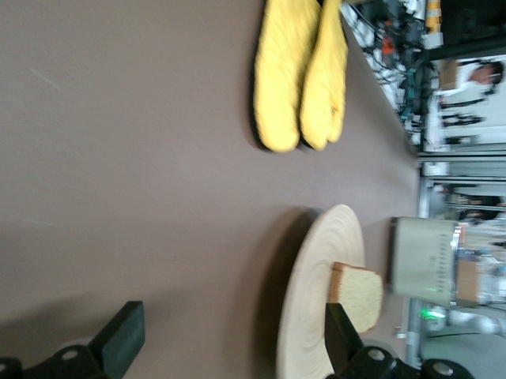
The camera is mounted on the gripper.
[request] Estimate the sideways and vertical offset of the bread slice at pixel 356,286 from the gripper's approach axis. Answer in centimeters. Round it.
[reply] 16 to the right and 10 down
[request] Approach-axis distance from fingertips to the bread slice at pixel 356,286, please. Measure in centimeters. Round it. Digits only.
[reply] 28
